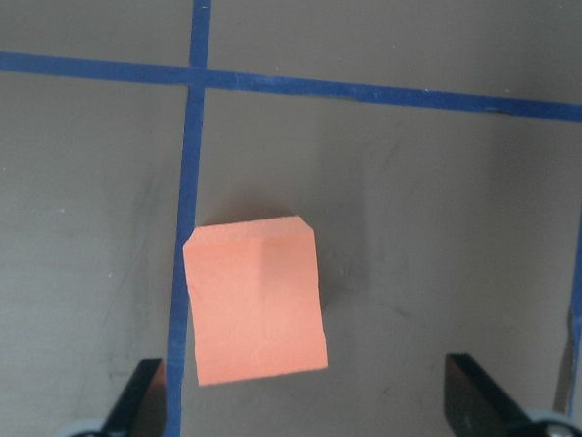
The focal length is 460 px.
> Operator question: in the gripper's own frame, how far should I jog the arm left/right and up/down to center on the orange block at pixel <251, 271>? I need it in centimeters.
2 to the left, 2 up
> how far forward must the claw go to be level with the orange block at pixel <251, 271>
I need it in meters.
0.05
